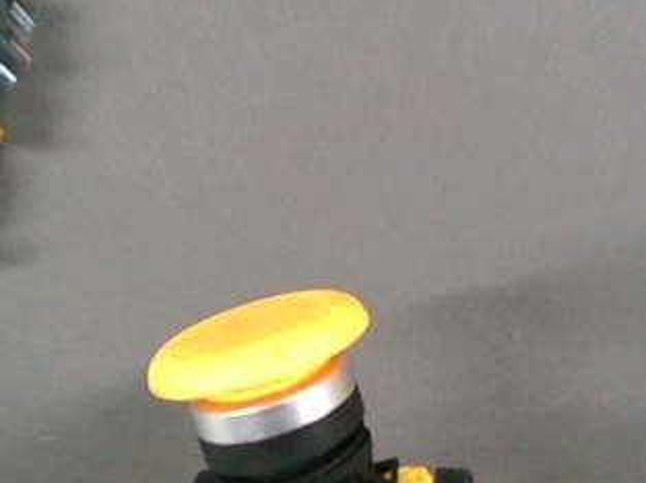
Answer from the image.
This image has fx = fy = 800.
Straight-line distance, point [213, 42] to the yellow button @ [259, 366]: 11.4 cm.
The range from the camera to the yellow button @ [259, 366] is 13.3 cm.
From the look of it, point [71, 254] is 22.9 cm from the camera.
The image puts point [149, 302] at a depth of 23.0 cm.
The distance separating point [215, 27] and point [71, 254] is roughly 7.5 cm.
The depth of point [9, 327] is 23.3 cm.
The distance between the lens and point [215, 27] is 21.7 cm.
